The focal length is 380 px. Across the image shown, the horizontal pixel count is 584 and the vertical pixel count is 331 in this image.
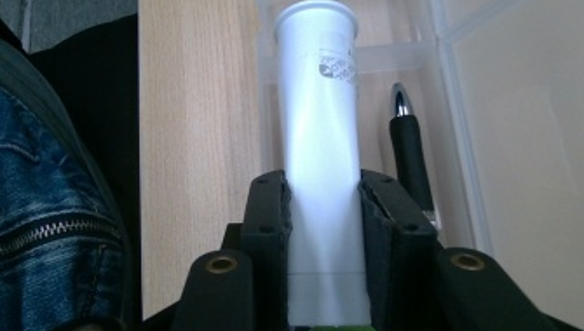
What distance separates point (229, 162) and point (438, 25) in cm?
11.0

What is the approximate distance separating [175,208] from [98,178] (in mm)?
93

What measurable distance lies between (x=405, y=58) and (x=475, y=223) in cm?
7.5

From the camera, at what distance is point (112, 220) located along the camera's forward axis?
8.16 inches

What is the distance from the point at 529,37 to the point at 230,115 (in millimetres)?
134

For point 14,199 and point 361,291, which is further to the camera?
point 14,199

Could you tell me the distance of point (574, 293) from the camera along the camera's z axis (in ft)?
0.451

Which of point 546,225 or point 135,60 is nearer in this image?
point 546,225

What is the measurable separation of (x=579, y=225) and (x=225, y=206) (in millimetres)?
138

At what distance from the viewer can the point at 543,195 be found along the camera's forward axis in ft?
0.483

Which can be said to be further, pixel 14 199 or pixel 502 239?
pixel 14 199

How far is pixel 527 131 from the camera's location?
0.507 ft

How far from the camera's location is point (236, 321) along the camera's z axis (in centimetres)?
5.6

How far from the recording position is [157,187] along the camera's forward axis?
160 mm

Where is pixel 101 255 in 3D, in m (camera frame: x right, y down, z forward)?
(-0.098, 0.046, 0.191)

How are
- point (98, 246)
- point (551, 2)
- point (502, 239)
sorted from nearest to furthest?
1. point (502, 239)
2. point (551, 2)
3. point (98, 246)

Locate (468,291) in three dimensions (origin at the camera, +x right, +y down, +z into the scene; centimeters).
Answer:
(2.9, 2.1, 6.2)

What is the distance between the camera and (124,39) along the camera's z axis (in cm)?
26.6

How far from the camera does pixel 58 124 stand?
0.223 m

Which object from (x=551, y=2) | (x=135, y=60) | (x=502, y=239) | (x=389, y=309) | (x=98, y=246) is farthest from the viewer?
(x=135, y=60)

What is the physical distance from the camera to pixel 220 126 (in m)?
0.165

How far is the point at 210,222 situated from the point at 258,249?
0.086m

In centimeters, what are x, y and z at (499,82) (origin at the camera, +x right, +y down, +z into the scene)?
(8.8, -3.5, 16.1)
